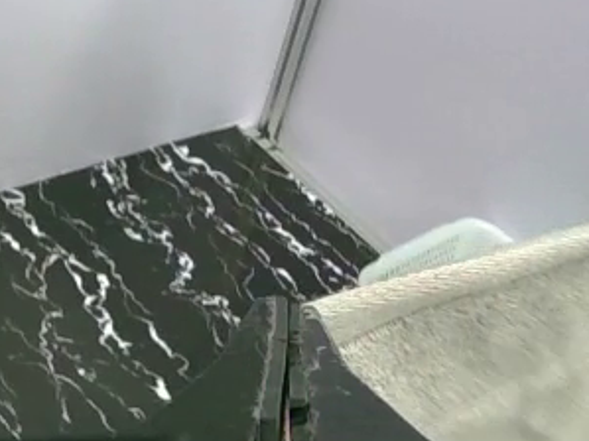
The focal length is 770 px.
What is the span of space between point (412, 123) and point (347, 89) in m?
0.119

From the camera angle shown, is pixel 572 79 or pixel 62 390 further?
pixel 572 79

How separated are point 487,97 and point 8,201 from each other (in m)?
0.604

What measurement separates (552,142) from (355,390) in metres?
0.878

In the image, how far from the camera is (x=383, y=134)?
1092mm

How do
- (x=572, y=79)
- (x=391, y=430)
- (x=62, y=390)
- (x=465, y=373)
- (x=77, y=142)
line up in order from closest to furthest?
(x=391, y=430) < (x=465, y=373) < (x=62, y=390) < (x=572, y=79) < (x=77, y=142)

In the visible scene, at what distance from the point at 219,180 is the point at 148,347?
1.039ft

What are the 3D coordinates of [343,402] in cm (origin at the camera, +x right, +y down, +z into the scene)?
(0.6, 2.2, 9.3)

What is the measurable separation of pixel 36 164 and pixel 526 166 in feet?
2.001

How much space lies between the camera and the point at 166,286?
905 mm

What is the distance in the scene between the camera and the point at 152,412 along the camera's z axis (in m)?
0.775

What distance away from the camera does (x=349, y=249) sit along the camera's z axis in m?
1.043

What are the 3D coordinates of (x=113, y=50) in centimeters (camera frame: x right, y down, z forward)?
(-21.8, -20.5, 92.6)

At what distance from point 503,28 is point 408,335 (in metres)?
0.810

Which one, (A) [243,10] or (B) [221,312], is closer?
(B) [221,312]

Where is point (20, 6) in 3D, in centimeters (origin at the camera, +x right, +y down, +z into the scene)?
(-28.5, -22.2, 80.0)

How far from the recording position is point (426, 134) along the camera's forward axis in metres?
1.039

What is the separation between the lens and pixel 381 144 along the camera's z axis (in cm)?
110.0

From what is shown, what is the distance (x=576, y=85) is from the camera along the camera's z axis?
872mm

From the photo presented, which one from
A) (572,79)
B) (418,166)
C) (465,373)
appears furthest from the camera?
(418,166)

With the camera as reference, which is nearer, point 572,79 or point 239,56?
point 572,79

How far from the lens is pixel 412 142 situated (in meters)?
1.059

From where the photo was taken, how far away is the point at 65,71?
0.898 m
